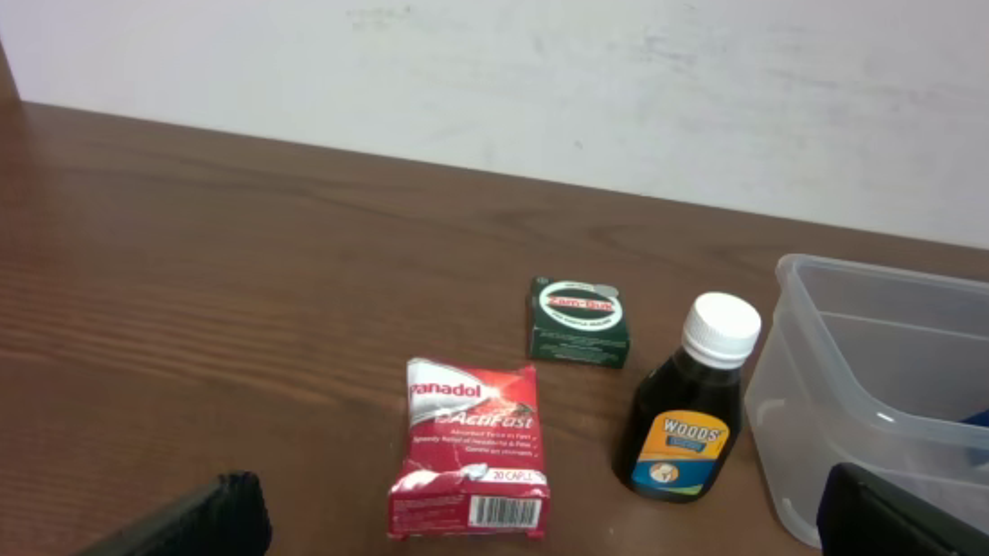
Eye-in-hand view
Suppose you tipped the photo onto its side so its top edge faced right. Which of the white cap @ 723,324 or the bottle @ 682,427 would sit nearer the left edge?
the bottle
Does the container @ 903,349 appear somewhere other than left of the photo's centre?
yes
